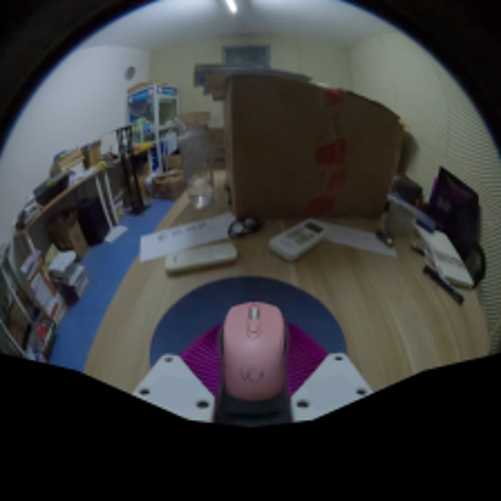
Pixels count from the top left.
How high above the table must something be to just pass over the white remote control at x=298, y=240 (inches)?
0.7 inches
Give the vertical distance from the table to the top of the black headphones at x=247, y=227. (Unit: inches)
0.7 inches
